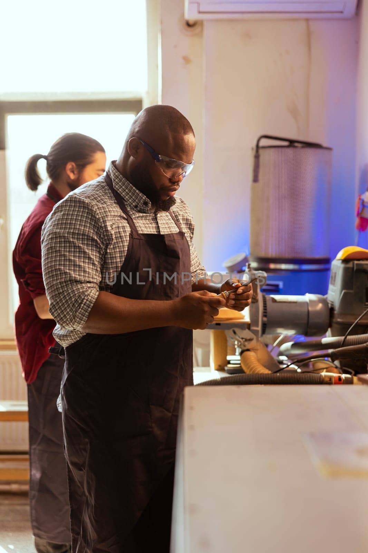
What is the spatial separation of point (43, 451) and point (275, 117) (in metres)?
2.08

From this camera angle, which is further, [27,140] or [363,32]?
[27,140]

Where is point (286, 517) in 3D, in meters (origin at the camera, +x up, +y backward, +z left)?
(-0.28, -0.57, -0.12)

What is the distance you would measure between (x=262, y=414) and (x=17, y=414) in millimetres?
2209

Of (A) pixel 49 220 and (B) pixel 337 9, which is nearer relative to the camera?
(A) pixel 49 220

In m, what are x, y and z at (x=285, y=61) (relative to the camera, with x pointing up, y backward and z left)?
(1.18, -2.69, -0.56)

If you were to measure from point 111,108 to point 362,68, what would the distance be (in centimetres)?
156

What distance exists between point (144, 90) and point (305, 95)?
108 centimetres

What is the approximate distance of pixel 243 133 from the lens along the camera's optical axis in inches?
109

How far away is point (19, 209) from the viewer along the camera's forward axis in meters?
3.28

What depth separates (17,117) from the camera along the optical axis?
3.25m

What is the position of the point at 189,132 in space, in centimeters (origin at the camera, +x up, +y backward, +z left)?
(40, -135, -2)

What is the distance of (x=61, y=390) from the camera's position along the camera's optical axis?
4.48ft

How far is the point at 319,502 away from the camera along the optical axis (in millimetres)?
595

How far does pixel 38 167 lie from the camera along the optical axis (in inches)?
123

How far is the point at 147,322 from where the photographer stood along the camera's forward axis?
120cm

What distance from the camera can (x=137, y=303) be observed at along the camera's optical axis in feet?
3.93

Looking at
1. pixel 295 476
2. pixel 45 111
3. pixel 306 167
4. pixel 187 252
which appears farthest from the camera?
pixel 45 111

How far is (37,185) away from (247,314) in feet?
3.58

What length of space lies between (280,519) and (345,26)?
2776 mm

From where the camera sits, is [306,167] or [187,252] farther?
[306,167]

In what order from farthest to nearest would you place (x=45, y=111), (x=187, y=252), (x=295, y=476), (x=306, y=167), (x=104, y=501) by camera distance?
(x=45, y=111), (x=306, y=167), (x=187, y=252), (x=104, y=501), (x=295, y=476)

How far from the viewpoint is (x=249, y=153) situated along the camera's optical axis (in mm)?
2770
